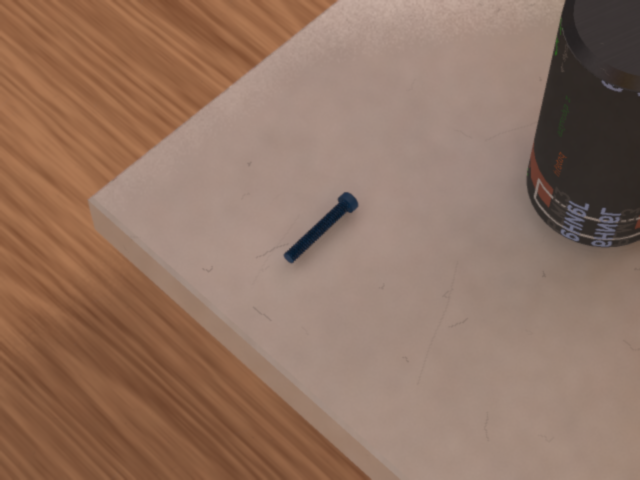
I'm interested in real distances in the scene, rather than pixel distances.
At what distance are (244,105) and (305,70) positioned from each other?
36mm

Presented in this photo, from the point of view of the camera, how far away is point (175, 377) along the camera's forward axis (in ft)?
4.37

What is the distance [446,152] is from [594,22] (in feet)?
0.44

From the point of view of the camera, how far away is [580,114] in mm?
586

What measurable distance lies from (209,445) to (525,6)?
66.9cm

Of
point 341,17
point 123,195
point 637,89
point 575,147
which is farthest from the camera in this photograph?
point 341,17

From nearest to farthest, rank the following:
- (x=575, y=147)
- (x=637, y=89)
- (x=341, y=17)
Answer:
(x=637, y=89)
(x=575, y=147)
(x=341, y=17)

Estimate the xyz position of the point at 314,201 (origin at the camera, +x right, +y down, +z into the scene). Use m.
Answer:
(-0.002, -0.018, 0.671)

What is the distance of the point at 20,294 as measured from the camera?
54.14 inches

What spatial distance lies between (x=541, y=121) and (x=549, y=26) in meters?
0.11

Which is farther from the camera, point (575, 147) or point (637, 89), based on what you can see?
point (575, 147)

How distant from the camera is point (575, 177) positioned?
618 mm

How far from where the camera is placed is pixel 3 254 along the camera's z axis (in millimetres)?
1398

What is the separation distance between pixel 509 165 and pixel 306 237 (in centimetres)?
10.3

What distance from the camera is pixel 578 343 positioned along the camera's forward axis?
0.63 metres

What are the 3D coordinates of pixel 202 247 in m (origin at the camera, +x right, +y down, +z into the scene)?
(-0.052, 0.003, 0.659)

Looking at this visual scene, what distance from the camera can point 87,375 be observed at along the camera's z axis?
133.2 cm

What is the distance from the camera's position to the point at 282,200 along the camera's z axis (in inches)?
26.44

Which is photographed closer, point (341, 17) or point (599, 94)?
point (599, 94)

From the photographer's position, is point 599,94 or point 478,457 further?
point 478,457

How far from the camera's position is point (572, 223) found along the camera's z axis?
645mm

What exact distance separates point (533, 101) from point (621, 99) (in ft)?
0.45

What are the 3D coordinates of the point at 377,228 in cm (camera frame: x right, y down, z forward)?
(2.6, -0.5, 66.4)
